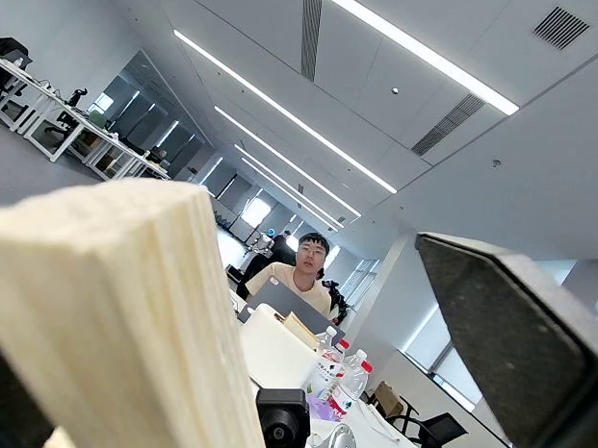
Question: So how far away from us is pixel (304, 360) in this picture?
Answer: The camera is 0.781m from pixel (304, 360).

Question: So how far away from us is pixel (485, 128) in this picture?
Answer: The camera is 2.320m from pixel (485, 128).

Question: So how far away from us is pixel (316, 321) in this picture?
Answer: The camera is 1.167m from pixel (316, 321).

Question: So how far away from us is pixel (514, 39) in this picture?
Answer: The camera is 1.721m from pixel (514, 39).

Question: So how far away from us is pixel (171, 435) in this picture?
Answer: The camera is 0.049m from pixel (171, 435).

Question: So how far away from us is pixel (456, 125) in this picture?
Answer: The camera is 2.465m from pixel (456, 125).

